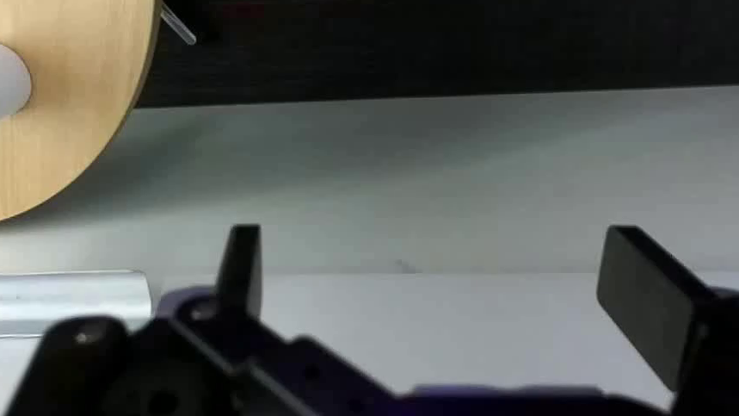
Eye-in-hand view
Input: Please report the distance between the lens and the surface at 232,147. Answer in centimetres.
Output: 114.5 centimetres from the camera.
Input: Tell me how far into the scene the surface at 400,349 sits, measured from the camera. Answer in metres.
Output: Close to 0.613 metres.
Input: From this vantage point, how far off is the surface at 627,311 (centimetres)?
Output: That's 15.4 centimetres.
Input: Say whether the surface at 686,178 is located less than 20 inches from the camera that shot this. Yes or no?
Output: no
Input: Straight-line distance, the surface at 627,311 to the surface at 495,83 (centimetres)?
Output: Approximately 138.1 centimetres.
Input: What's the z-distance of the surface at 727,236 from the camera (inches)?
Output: Close to 32.7 inches.
